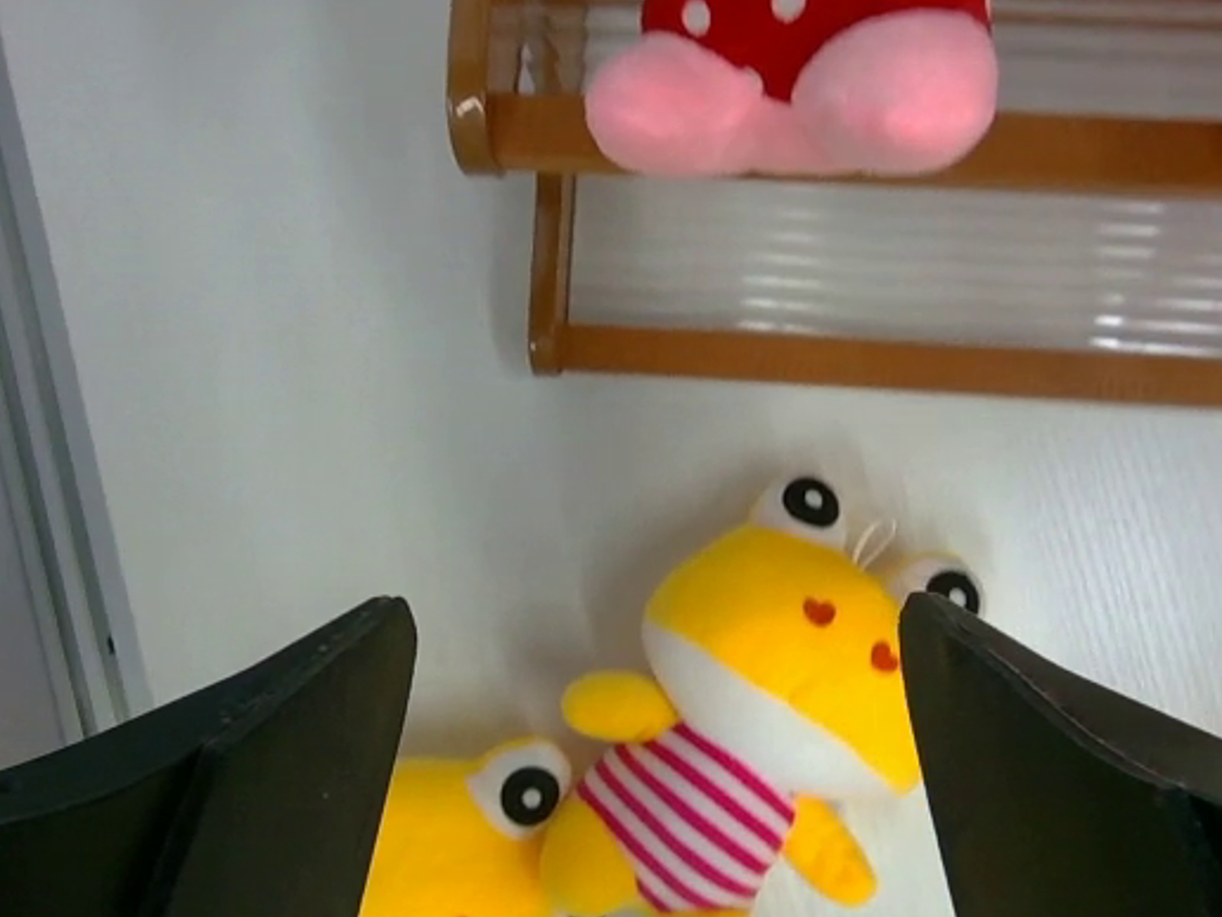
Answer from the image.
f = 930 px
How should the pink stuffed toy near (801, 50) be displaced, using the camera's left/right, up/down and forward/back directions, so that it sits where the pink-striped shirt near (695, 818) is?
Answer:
Left: 1.5 centimeters; down: 21.6 centimeters; forward: 14.6 centimeters.
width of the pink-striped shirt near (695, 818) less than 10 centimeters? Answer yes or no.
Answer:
Yes.
